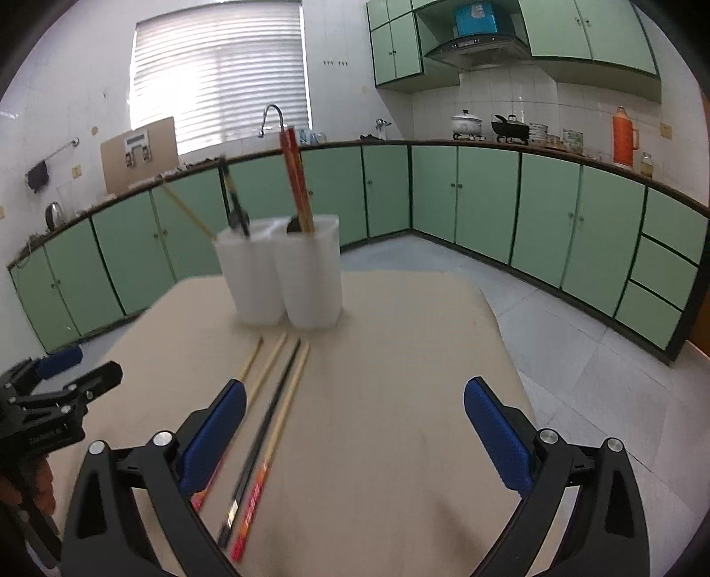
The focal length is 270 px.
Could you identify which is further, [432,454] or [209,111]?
[209,111]

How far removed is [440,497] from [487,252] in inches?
67.27

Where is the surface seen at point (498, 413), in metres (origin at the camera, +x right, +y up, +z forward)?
(0.050, -0.038, 0.079)

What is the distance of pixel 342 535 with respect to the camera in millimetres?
131

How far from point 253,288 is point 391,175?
1857 mm

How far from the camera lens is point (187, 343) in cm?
32.3

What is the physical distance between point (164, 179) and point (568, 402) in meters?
2.133

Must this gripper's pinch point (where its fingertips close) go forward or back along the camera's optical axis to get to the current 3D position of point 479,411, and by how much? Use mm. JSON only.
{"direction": "back", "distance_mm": 38}

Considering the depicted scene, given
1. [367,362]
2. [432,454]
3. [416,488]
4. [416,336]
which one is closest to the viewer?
[416,488]

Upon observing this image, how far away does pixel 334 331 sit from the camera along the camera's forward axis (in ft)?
1.073

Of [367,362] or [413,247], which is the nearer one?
[367,362]

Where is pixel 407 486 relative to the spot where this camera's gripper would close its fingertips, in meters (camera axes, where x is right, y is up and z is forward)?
(0.037, -0.095, 0.031)

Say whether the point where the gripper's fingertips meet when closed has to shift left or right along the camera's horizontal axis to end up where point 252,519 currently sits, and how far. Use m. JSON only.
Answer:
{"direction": "left", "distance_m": 0.074}

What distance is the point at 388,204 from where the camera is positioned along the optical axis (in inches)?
77.95

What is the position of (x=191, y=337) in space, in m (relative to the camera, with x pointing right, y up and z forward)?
(-0.231, -0.048, 0.333)

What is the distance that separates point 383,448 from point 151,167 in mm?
1908

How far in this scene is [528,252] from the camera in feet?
4.307

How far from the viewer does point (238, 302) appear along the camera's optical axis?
1.100 ft

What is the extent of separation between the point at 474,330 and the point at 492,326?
0.092ft

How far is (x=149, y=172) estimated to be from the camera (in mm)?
1204

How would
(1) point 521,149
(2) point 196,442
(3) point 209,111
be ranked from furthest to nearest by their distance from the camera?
(3) point 209,111, (1) point 521,149, (2) point 196,442

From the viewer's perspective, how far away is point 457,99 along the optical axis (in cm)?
175.7

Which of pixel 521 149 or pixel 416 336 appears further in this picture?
pixel 521 149

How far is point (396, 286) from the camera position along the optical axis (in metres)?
0.414

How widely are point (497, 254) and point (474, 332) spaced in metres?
1.471

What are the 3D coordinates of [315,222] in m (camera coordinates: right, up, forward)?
(-0.048, 0.099, 0.324)

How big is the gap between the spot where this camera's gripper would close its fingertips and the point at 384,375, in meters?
0.139
